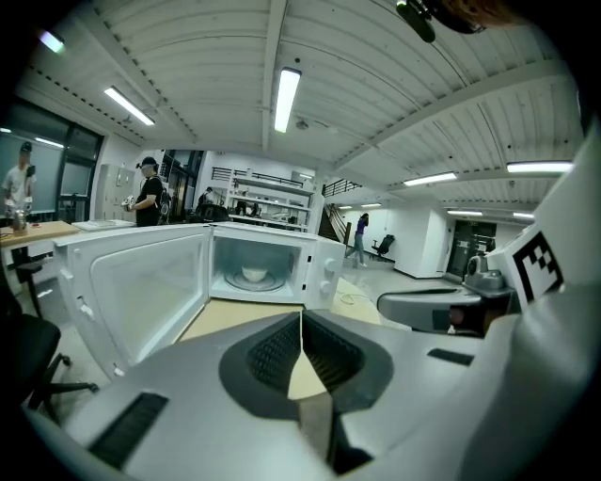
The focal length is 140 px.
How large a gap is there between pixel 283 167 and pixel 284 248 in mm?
5183

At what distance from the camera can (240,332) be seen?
0.238 feet

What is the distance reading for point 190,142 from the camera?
2.660 meters

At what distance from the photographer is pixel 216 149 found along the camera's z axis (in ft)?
9.824

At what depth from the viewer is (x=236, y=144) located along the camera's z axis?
3055 mm

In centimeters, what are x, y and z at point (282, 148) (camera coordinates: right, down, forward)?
(-45.0, -233.6, 322.3)

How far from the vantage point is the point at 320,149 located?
3.043 metres

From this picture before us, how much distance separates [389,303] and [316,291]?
0.361 meters

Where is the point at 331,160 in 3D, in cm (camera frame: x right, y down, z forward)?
(83.8, -216.4, 351.1)

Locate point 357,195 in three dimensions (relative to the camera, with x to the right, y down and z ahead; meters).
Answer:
(2.269, -1.792, 5.278)

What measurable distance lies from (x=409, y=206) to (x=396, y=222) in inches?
29.55

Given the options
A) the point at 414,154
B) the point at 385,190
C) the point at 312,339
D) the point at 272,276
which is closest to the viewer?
the point at 312,339

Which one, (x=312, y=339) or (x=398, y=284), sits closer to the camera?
(x=312, y=339)

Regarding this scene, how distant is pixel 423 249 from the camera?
362.8cm

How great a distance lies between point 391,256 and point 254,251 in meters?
5.450

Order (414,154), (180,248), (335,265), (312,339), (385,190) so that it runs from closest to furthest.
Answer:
(312,339) < (180,248) < (335,265) < (414,154) < (385,190)

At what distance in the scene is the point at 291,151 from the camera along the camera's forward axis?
3338 mm

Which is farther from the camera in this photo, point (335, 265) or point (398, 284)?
point (398, 284)

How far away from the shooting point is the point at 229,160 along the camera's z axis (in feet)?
15.370

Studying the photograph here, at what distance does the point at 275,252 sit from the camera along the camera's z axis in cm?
71.2

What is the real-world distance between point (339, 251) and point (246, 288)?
343 mm

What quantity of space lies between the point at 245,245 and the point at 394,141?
119.82 inches

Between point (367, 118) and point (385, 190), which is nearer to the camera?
point (367, 118)
